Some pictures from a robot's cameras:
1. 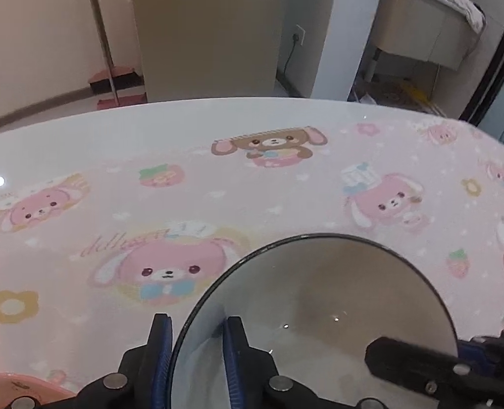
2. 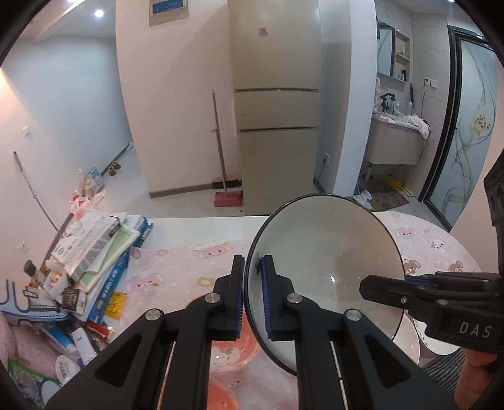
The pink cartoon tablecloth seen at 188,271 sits 14.2 in from the camera.
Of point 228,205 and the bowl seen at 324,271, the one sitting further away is point 228,205.
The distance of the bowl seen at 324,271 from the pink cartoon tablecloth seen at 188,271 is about 11.6 in.
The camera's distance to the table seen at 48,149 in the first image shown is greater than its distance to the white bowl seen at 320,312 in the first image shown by 2.9 in.
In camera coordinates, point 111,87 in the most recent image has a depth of 87.2 in.
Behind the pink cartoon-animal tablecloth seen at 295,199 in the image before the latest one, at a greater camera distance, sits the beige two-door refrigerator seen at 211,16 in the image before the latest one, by 25.7 in.
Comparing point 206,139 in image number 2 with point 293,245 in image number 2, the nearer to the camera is point 293,245 in image number 2.
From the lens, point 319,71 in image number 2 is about 33.6 in away.
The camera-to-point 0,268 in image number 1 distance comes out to 5.7 in.
